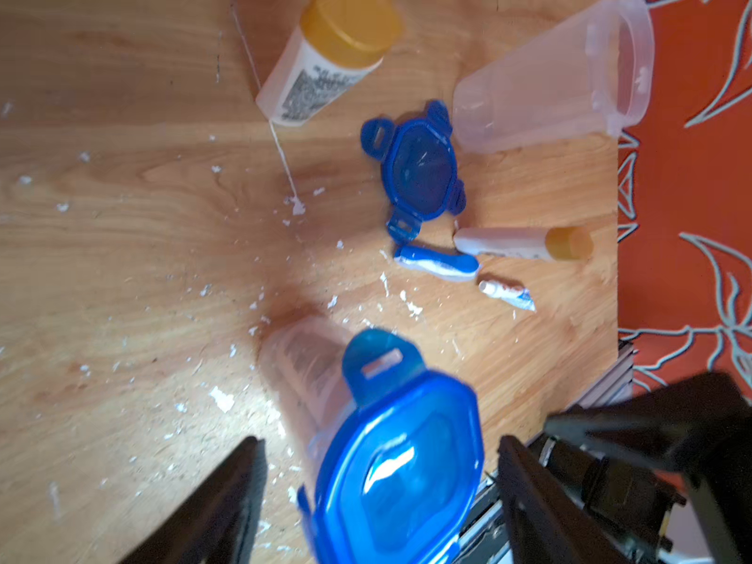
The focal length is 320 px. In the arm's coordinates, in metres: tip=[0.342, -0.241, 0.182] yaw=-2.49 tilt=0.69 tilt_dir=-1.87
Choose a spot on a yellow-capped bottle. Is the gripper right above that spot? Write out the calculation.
Yellow-capped bottle: pixel (346, 32)
Where the gripper would land: (354, 425)
Offset right in the image ≈ 0.012 m, after correcting for the viewing angle (in raw pixels, the point is left of the landing spot)
Offset up in the image ≈ 0.137 m
Image right, in the arm's axes = (cos(yaw), sin(yaw)) = (cos(-2.49), sin(-2.49)) = (-0.795, -0.606)
Image up, in the arm's axes = (-sin(yaw), cos(yaw)) = (0.606, -0.795)
Move = offset right * image right + offset up * image up = 0.012 * (-0.795, -0.606) + 0.137 * (0.606, -0.795) = (0.073, -0.116) m
New position = tip + move = (0.342, -0.241) + (0.073, -0.116) = (0.415, -0.357) m
Distance to move = sqrt(0.073^2 + (-0.116)^2) = 0.137 m
Lined up (within 0.02 m)? 0.137 >= 0.02, so no
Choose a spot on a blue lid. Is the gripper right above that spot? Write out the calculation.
Blue lid: pixel (403, 463)
Where the gripper would land: (354, 425)
Offset right in the image ≈ 0.021 m
Offset up in the image ≈ -0.021 m
Image right, in the arm's axes = (cos(yaw), sin(yaw)) = (cos(-2.49), sin(-2.49)) = (-0.795, -0.606)
Image up, in the arm's axes = (-sin(yaw), cos(yaw)) = (0.606, -0.795)
Move = offset right * image right + offset up * image up = 0.021 * (-0.795, -0.606) + (-0.021) * (0.606, -0.795) = (-0.029, 0.004) m
New position = tip + move = (0.342, -0.241) + (-0.029, 0.004) = (0.313, -0.237) m
Distance to move = sqrt((-0.029)^2 + 0.004^2) = 0.029 m
Lined up (within 0.02 m)? 0.029 >= 0.02, so no
